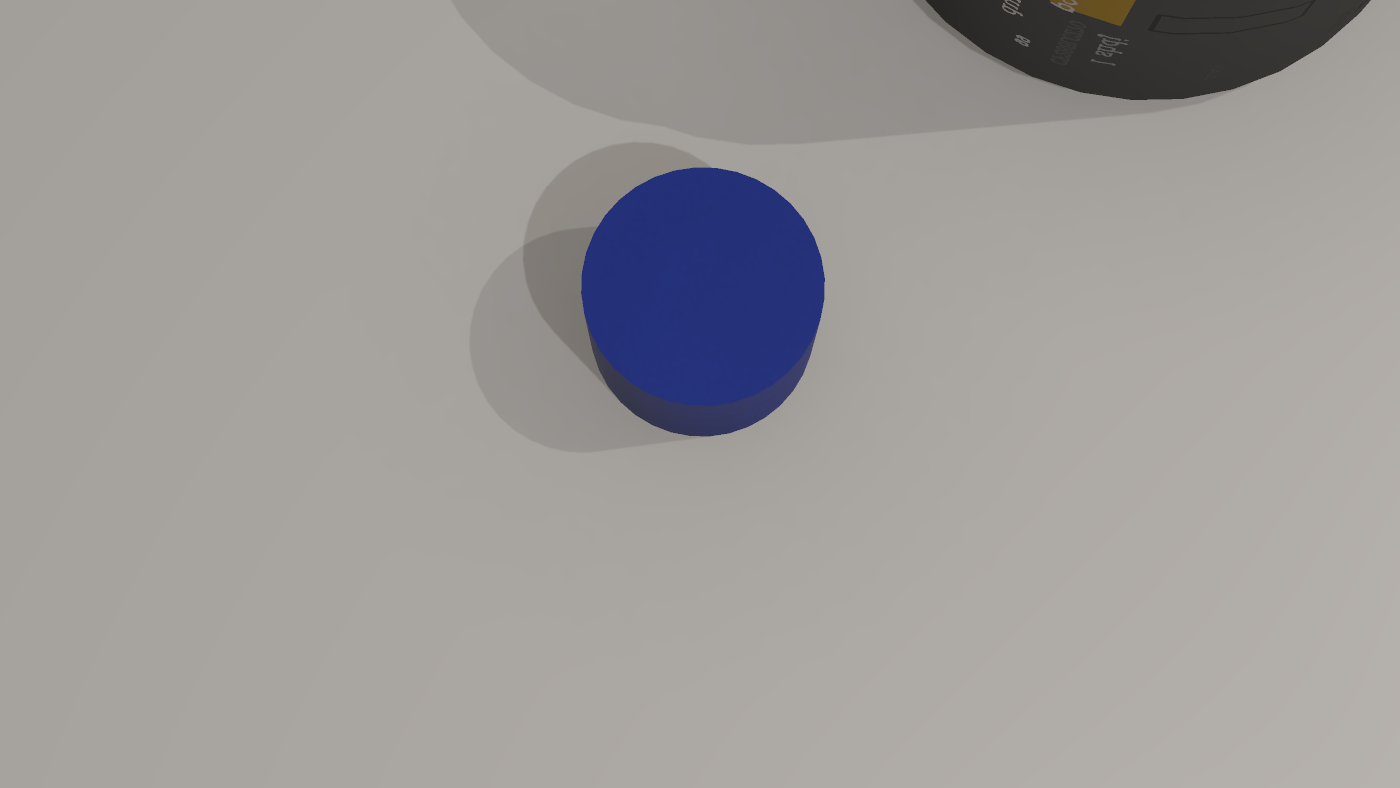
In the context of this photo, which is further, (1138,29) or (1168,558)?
(1168,558)

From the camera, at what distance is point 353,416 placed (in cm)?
34.0

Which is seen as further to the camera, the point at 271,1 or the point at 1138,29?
the point at 271,1

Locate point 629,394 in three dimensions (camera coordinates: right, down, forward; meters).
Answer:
(-0.010, 0.000, 0.325)

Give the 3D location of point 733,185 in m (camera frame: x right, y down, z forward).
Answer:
(0.005, -0.028, 0.317)

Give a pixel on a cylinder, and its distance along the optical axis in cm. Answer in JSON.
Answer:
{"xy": [702, 300], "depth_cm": 31.5}

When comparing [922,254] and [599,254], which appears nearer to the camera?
[599,254]

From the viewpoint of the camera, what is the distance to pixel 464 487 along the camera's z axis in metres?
0.34

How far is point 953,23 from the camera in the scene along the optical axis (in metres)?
0.34

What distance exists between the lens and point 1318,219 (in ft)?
1.13

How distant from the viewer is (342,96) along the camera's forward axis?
0.35 metres

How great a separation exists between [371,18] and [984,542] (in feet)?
0.39

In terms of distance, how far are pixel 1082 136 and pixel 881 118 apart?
30 mm

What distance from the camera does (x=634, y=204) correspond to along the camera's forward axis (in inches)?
12.48

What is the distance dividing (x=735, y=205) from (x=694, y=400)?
27 mm

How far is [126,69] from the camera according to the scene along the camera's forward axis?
0.35 m

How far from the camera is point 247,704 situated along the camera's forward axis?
33.3cm

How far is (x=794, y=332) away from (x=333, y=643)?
81 mm
